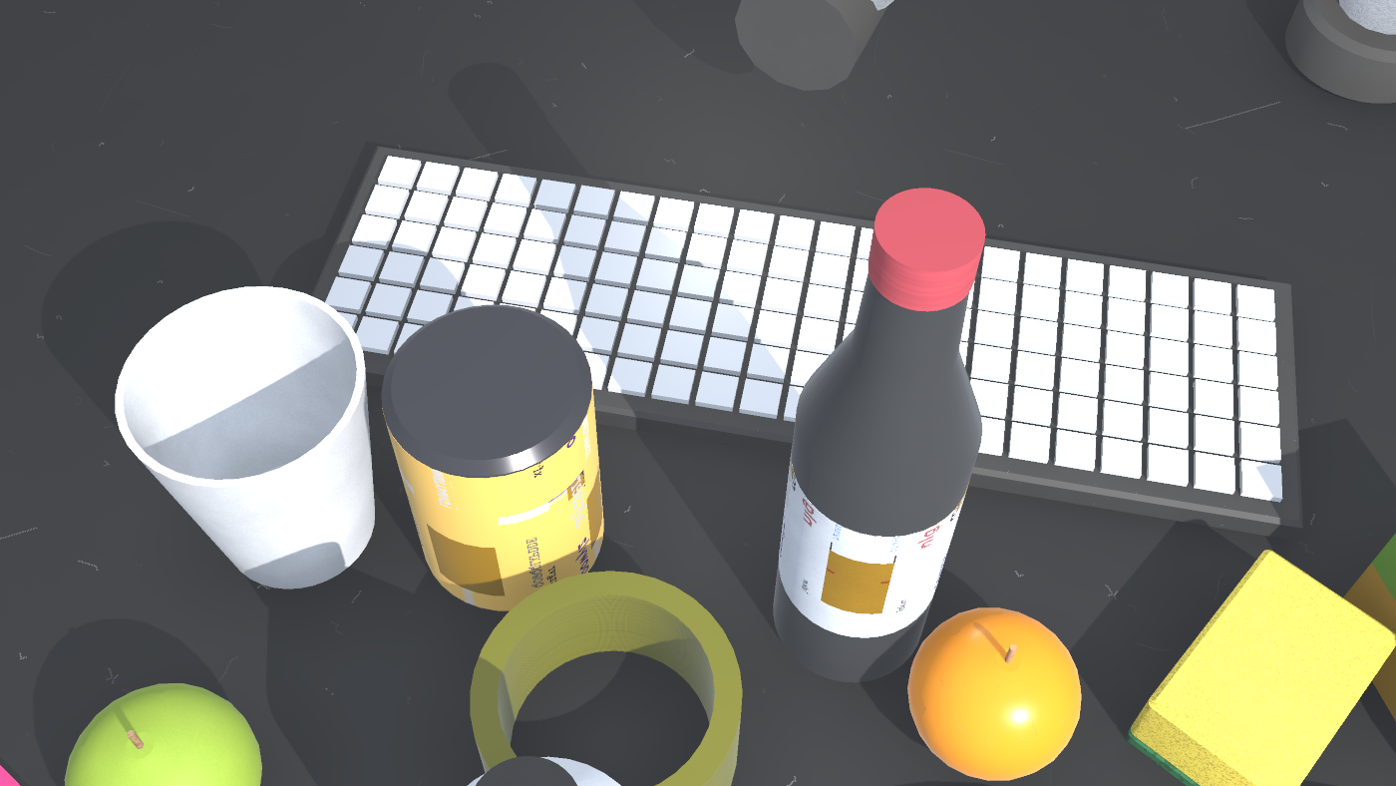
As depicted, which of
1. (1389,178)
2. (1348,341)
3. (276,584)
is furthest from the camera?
(1389,178)

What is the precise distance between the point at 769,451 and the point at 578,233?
0.456ft

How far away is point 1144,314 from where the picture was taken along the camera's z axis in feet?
2.148

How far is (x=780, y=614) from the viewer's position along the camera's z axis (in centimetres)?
56.9

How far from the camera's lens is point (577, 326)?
2.135ft

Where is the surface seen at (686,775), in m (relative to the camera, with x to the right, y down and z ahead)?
(-0.004, 0.130, 0.500)

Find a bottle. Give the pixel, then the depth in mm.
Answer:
(882, 450), 447 mm

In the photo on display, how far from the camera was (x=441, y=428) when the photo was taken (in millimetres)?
505

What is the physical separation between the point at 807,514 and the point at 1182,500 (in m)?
0.197

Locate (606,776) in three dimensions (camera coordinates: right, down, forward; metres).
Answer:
(-0.027, 0.113, 0.433)

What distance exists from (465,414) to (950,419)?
0.553ft

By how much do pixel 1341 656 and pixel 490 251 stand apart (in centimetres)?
39.0

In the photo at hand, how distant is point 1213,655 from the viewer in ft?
1.773

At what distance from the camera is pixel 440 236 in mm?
676

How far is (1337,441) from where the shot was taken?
63.8 cm

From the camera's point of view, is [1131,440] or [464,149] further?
[464,149]

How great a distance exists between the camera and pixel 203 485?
502mm

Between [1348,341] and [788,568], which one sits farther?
[1348,341]

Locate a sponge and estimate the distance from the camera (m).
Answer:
[1262, 682], 0.535 m
